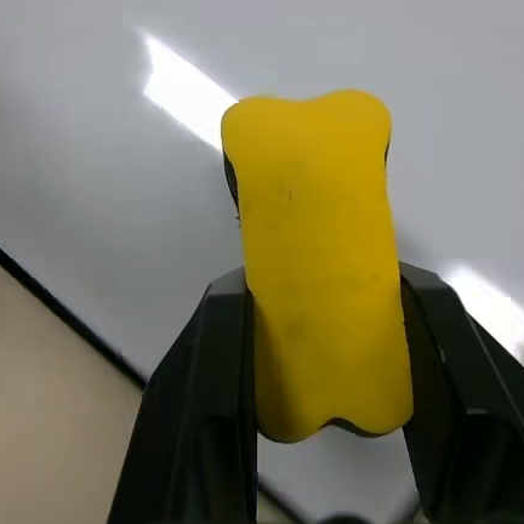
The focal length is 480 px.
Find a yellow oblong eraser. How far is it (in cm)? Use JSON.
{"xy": [308, 159], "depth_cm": 9.3}
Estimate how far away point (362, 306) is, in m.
0.083
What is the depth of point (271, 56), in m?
0.170
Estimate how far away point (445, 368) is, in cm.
6.7
